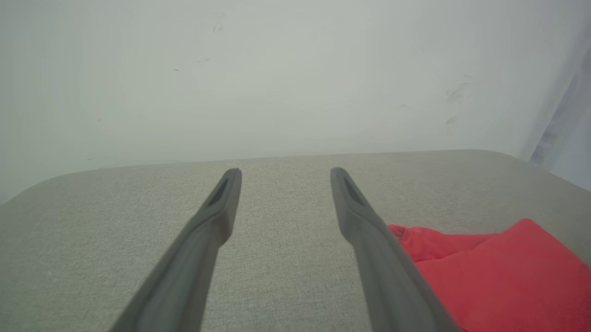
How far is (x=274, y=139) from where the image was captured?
2.212 feet

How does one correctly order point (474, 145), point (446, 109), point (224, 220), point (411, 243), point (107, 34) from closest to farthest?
point (224, 220) → point (411, 243) → point (107, 34) → point (446, 109) → point (474, 145)

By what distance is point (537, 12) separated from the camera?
64.6 cm

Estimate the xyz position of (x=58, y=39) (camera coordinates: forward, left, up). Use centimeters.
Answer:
(46.9, 52.8, 26.9)

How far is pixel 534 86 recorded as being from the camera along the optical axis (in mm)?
768

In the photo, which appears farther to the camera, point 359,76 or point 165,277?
point 359,76

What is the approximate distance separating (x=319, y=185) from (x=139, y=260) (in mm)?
262

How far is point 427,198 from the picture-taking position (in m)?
0.355

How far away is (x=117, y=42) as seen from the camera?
496mm

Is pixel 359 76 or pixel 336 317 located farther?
pixel 359 76

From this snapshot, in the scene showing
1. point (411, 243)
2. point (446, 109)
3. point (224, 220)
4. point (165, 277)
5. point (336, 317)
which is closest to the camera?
point (165, 277)

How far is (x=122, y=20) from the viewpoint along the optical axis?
1.574 feet

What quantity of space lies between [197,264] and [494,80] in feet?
3.317

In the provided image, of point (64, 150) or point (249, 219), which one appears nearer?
point (249, 219)

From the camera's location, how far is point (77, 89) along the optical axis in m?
0.520

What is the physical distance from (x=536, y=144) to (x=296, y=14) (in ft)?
3.693

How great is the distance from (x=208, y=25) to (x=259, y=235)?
49.8 cm

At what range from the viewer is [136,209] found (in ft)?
1.018

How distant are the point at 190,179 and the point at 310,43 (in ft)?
1.448

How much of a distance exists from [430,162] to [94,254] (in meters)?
0.584

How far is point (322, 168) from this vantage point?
0.436m

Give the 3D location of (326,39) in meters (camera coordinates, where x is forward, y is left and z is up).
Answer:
(0.579, -0.083, 0.309)

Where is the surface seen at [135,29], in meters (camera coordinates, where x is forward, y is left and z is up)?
(0.491, 0.358, 0.293)
